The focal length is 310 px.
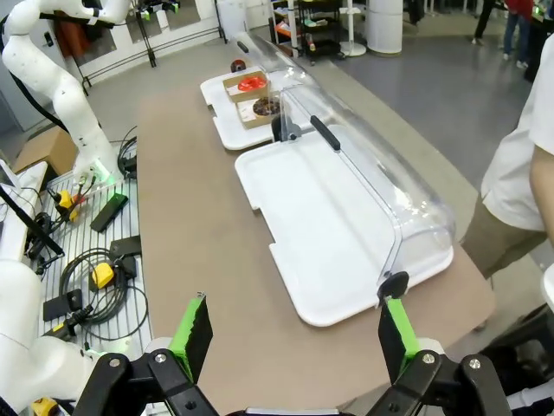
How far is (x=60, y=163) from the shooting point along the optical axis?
82.73 inches

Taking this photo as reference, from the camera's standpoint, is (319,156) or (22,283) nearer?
(22,283)

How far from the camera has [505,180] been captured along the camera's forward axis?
0.581 m

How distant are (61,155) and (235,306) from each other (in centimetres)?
245.3

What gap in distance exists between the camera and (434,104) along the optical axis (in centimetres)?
238.1

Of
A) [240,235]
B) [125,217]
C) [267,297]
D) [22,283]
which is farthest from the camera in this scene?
[125,217]

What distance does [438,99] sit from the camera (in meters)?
2.424

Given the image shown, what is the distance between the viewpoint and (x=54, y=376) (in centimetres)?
35.1

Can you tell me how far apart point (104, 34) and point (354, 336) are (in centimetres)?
432.9

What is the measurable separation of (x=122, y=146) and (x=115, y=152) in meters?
0.045

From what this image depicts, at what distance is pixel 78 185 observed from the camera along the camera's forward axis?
3.223ft

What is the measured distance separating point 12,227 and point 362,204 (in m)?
1.167

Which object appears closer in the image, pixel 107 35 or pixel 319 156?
pixel 319 156

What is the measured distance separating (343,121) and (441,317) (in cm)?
37.5

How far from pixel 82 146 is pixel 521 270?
6.989 ft

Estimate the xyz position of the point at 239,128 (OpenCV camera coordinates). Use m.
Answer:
(-0.109, -0.244, 0.855)

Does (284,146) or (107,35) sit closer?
(284,146)

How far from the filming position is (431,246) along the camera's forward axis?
44.4 cm

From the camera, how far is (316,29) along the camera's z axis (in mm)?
3005

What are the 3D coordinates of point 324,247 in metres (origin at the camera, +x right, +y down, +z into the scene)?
(0.086, 0.059, 0.583)

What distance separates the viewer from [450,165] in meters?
1.898

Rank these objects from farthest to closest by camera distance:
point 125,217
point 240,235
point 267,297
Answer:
point 125,217
point 240,235
point 267,297

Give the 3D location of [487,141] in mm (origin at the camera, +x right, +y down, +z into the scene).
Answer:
(1623, -575, 2018)
